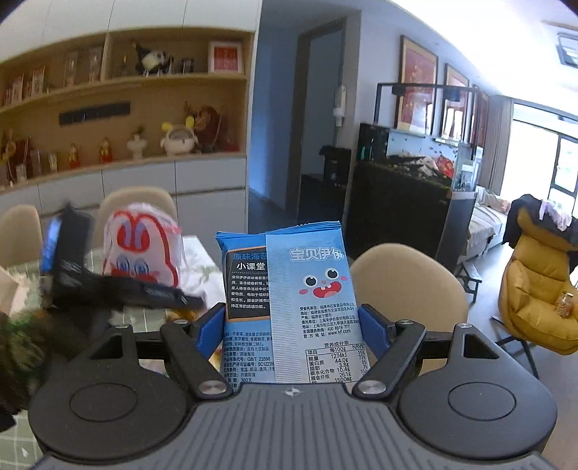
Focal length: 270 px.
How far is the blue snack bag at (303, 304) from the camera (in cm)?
13.6
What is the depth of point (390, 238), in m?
2.048
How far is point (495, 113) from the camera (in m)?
3.040
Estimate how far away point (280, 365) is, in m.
0.113
